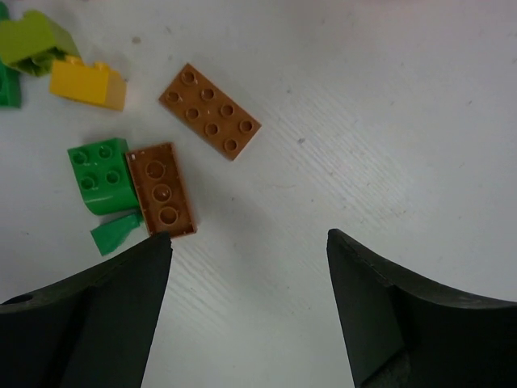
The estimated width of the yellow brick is 20 mm.
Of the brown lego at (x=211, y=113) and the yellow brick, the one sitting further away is the brown lego.
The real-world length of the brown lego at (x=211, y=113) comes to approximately 63 mm.
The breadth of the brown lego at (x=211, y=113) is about 32 mm.
